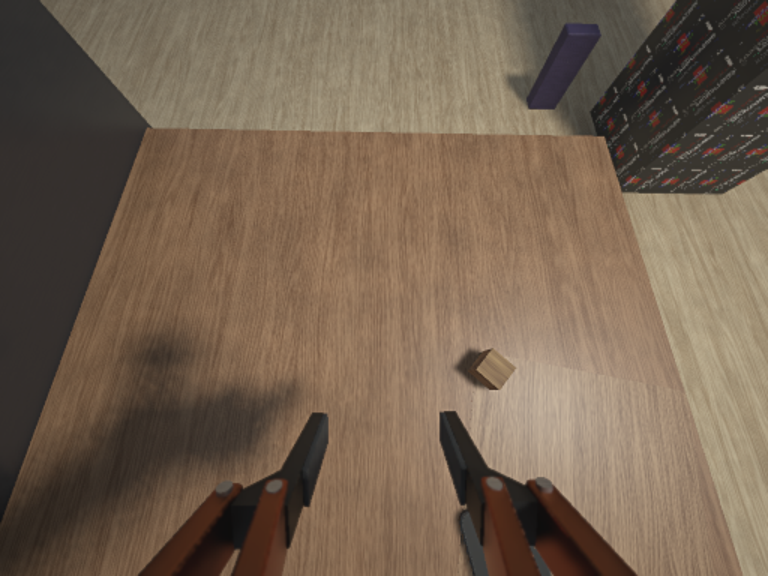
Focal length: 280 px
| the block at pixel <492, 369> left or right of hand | Right |
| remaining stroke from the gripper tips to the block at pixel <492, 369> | 16.7 cm |
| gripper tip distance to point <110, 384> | 37.0 cm |
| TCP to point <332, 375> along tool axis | 19.2 cm |
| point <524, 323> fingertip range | 28.3 cm |
